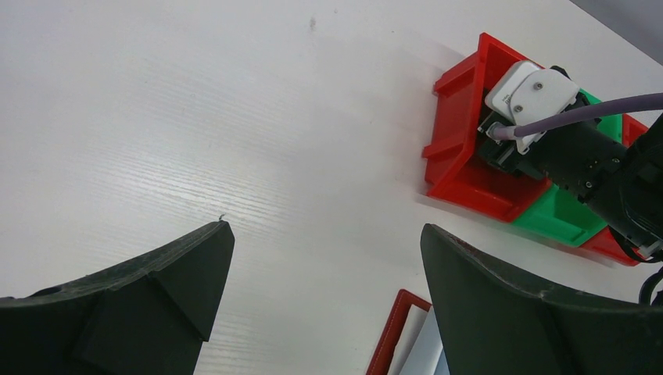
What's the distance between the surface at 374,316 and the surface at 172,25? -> 34.4 centimeters
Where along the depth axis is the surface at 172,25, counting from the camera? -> 31.2 centimeters
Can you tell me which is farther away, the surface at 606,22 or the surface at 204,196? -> the surface at 606,22
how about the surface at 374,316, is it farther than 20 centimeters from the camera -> yes
